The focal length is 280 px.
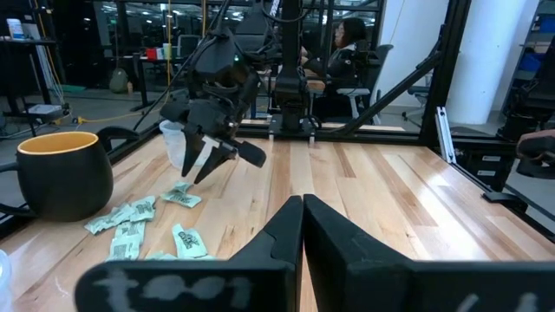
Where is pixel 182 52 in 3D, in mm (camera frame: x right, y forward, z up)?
(-1237, 3560, 1354)

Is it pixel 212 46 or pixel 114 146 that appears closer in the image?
pixel 212 46

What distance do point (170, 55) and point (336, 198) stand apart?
3.632 meters

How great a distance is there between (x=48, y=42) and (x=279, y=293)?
13.095 feet

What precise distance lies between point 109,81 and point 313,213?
17.038ft

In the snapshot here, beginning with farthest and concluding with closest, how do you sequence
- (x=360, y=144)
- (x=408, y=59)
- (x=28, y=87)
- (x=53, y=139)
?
1. (x=408, y=59)
2. (x=28, y=87)
3. (x=360, y=144)
4. (x=53, y=139)

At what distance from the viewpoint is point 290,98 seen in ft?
2.342

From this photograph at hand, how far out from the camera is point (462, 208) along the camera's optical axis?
0.479 meters

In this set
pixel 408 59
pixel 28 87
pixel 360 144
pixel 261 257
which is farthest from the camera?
pixel 408 59

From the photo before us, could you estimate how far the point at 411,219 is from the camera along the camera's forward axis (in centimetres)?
43.9

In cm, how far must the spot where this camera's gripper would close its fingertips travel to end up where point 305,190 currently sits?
40.3

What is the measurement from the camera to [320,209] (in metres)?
0.089

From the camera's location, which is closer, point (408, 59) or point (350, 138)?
point (350, 138)

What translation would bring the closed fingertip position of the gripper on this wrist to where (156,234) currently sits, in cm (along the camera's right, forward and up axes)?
(-17.5, 26.4, -8.2)

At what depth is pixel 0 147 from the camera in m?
2.606

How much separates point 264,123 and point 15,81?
3736 millimetres

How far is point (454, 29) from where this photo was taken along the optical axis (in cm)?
67.6

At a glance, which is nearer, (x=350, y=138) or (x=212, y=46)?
(x=212, y=46)

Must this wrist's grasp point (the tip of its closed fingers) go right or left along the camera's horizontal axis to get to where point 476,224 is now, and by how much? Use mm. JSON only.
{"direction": "right", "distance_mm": 297}

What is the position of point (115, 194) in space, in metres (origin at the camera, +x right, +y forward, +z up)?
(-0.272, 0.462, -0.060)

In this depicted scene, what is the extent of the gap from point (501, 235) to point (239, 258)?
1.621 ft

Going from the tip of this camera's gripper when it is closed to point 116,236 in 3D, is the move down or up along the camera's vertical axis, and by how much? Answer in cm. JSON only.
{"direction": "down", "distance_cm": 8.2}

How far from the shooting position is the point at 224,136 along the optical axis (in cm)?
46.5

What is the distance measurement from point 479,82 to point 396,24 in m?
1.499

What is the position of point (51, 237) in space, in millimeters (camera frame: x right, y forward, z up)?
(-294, 358, -101)

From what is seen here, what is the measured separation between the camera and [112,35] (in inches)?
160.03

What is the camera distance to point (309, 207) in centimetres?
9.2
